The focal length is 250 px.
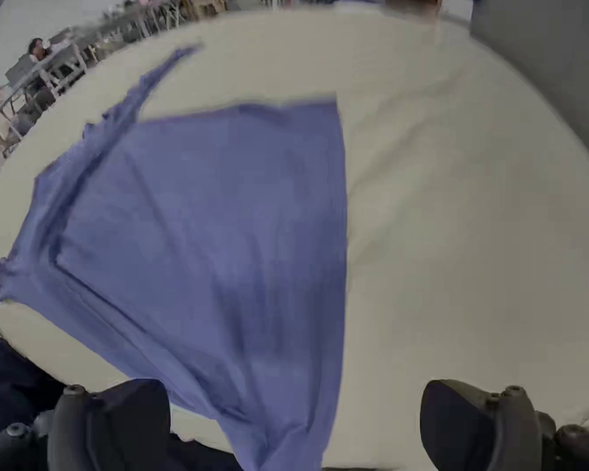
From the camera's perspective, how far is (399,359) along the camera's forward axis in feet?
0.603

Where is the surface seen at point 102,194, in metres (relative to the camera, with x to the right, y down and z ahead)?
(-0.283, -0.068, 0.299)

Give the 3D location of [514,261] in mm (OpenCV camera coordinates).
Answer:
(247, 21, 210)

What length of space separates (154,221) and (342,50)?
1.840ft

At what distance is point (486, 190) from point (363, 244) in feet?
0.644

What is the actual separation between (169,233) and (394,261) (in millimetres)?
235

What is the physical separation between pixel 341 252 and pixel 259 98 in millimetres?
301

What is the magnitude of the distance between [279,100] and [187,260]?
0.944 feet

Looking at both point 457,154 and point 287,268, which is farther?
point 457,154

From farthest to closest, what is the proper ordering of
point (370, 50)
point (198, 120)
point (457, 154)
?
1. point (370, 50)
2. point (198, 120)
3. point (457, 154)

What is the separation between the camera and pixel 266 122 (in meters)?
0.335

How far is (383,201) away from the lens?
255 millimetres

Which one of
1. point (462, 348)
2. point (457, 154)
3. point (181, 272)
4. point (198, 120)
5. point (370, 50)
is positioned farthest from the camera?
point (370, 50)

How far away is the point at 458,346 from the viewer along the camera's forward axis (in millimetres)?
180

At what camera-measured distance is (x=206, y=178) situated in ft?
0.949

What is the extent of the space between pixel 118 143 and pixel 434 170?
0.499 m

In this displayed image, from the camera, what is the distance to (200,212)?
0.875 ft

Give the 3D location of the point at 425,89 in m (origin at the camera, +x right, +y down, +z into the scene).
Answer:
(0.248, -0.288, 0.391)

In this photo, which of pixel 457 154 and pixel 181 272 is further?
pixel 457 154

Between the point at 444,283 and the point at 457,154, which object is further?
the point at 457,154

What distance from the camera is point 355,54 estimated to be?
48.3cm

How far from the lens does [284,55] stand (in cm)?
49.1

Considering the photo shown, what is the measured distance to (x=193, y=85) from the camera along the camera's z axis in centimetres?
44.6
